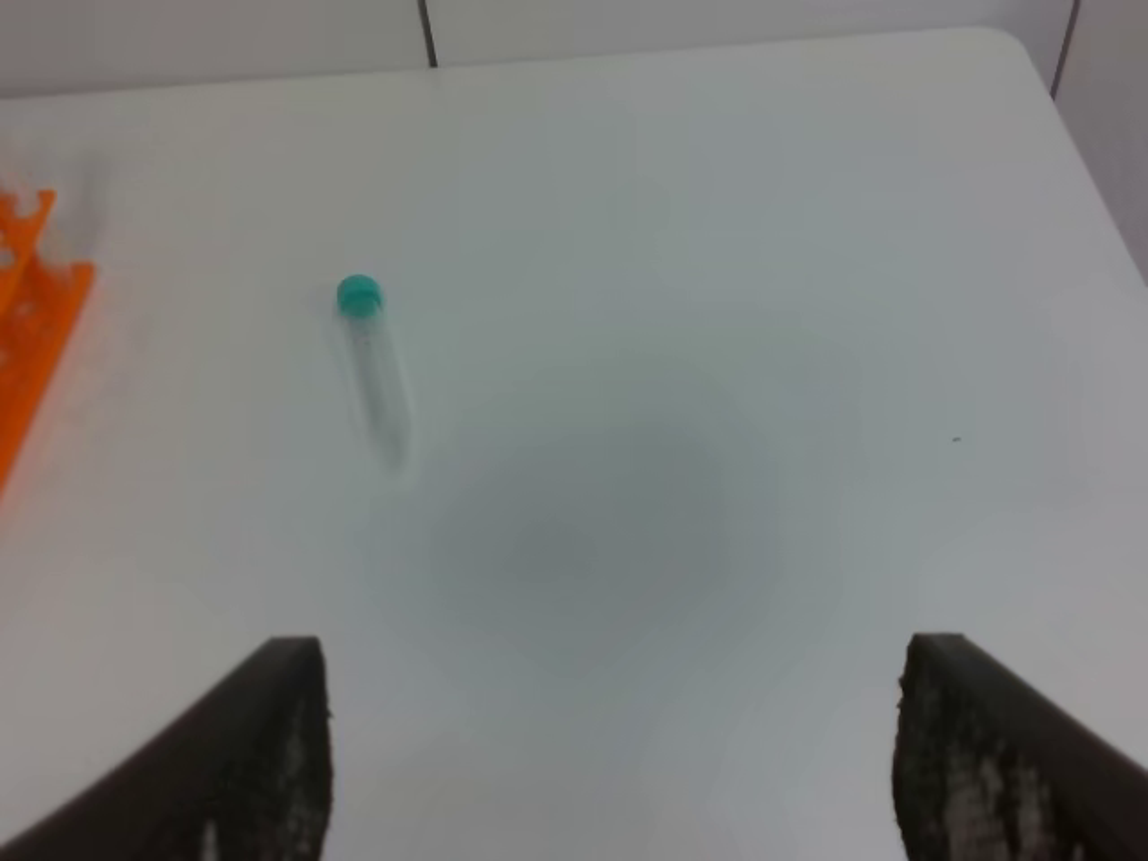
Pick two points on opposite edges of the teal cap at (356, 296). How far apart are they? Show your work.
Physical span ≈ 2.2 cm
Edge pixels: (338, 296), (382, 296)
Span in pixels = 382 − 338 = 44 px
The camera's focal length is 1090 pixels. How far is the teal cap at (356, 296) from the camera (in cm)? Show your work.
Depth = focal length × physical span / span in pixels = 1090 × 2.2 / 44 = 54.5 cm
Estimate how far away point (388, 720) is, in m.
0.40
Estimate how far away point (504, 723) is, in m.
0.40
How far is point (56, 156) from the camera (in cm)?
64.0
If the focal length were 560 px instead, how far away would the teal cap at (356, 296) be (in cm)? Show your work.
Depth = focal length × physical span / span in pixels = 560 × 2.2 / 44 = 28.0 cm
